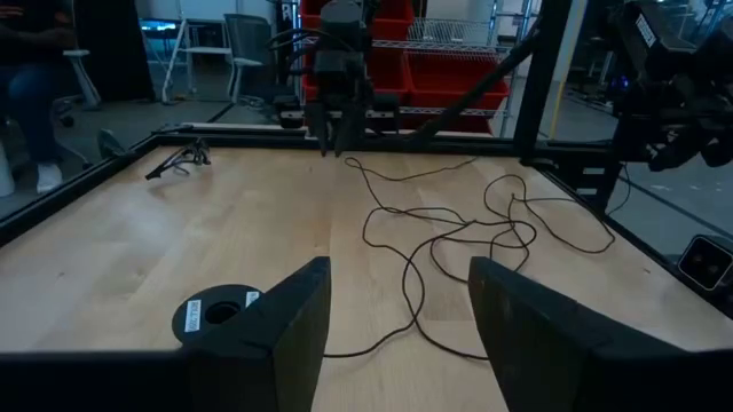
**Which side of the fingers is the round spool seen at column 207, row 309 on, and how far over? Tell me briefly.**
Roughly 132 millimetres left for the round spool seen at column 207, row 309.

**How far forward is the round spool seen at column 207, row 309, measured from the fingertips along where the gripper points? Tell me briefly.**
139 millimetres.

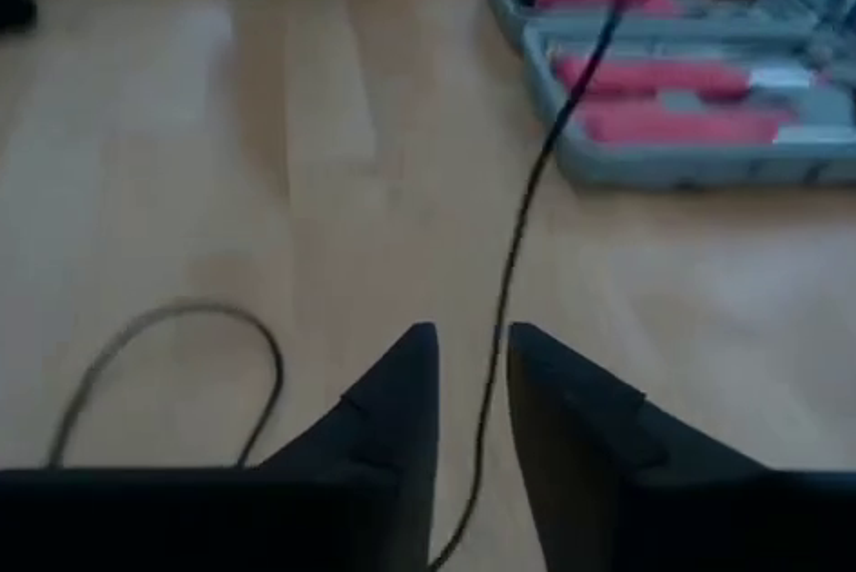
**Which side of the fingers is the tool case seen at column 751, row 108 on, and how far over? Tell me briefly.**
Roughly 163 millimetres right for the tool case seen at column 751, row 108.

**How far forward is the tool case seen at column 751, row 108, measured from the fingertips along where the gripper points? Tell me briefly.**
214 millimetres.

